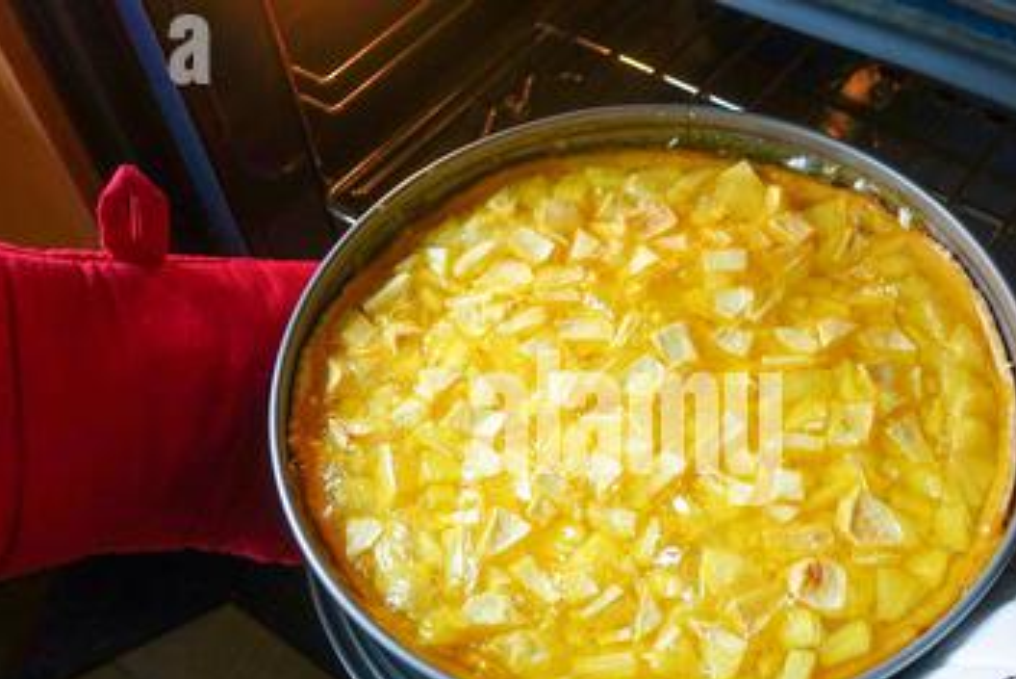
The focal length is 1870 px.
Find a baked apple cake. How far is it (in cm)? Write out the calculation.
Location: (587, 469)
Endpoints: (292, 440), (1014, 429)
Size in pixels = sqrt((1014 - 292)**2 + (440 - 429)**2) = 722 px
Actual size ~ 25.5 cm
Distance = focal length * actual size / size in pixels = 1870 * 25.5 / 722 = 66.0 cm
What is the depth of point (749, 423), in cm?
65.8
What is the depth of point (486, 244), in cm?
71.1
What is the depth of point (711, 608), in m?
0.626
